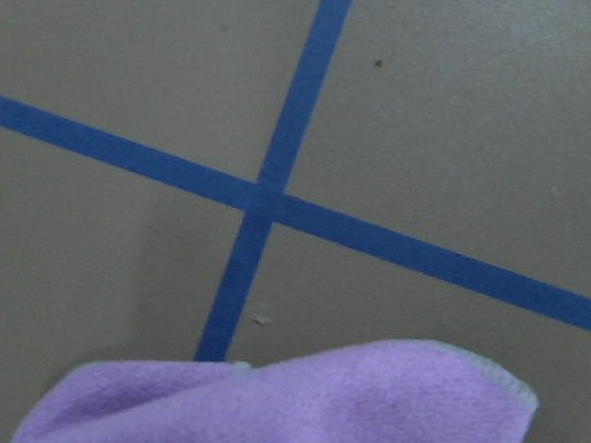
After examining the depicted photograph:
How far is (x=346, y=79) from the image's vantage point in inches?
8.36

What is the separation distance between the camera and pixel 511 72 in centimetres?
20.8

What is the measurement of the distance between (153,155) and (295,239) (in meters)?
0.06

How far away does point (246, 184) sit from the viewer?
213mm

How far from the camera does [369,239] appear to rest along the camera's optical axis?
20.9 cm

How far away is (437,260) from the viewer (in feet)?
0.68

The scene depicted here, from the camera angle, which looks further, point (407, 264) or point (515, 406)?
point (407, 264)

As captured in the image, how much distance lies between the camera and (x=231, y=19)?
0.22 meters

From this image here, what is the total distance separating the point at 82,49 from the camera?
0.723 feet

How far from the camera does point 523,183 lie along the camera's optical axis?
0.675 feet

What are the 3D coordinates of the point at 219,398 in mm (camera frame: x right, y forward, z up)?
(-22, 176, -51)

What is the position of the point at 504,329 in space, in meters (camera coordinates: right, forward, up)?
(0.071, 0.204, -0.037)

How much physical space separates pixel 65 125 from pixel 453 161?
13.8cm

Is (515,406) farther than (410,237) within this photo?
No

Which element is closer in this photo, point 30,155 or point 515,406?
point 515,406

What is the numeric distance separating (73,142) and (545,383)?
0.603ft

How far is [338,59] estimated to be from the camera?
0.21 meters

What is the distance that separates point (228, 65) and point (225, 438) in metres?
0.12

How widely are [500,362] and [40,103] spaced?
185mm

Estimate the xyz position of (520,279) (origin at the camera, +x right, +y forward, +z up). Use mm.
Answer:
(77, 204, -20)

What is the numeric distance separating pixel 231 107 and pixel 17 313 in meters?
0.10
